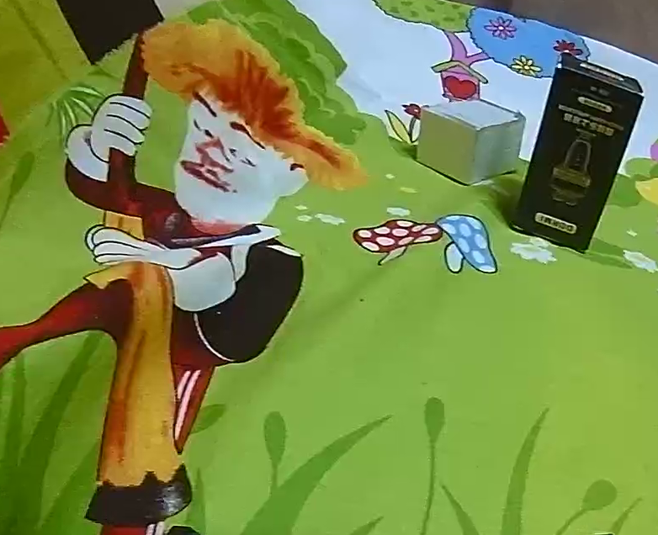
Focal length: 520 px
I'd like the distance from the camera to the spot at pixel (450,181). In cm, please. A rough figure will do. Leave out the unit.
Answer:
27
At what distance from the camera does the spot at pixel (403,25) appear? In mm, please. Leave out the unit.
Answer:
373
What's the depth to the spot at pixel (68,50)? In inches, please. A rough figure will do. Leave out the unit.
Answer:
6
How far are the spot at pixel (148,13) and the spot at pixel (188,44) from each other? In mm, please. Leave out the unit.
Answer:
24
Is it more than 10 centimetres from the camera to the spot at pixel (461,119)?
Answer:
yes
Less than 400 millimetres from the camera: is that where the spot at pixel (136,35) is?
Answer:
yes
